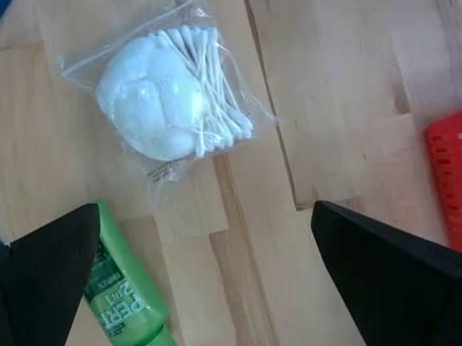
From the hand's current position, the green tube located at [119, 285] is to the left.
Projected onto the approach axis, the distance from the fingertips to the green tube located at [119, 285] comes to 0.04 metres.
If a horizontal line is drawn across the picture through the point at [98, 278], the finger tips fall above it.
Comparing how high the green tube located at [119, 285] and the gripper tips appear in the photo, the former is lower.
